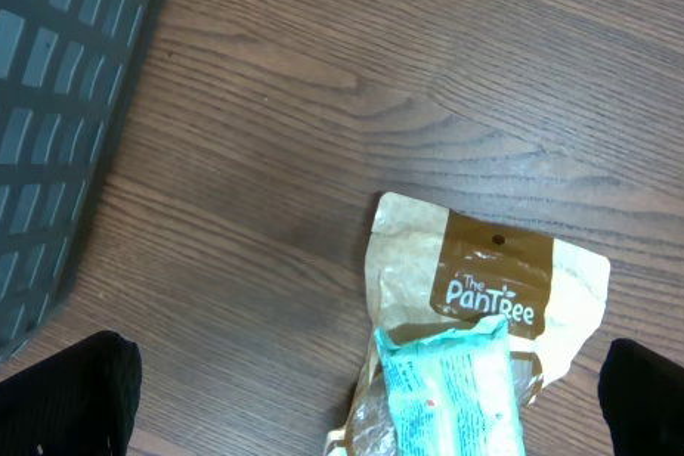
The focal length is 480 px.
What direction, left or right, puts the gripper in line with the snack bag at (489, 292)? right
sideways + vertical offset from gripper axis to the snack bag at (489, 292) Right by 7.4 cm, down by 10.4 cm
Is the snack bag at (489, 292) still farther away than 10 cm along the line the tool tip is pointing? Yes
